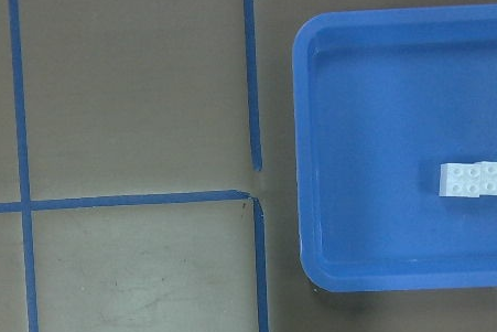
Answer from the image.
Not the length, the width: how wide is the white block at (460, 179)?
1. 0.037 m
2. 0.081 m
1
What's the camera depth reading for the white block at (460, 179)?
1. 0.903 m
2. 0.495 m
3. 1.644 m
2
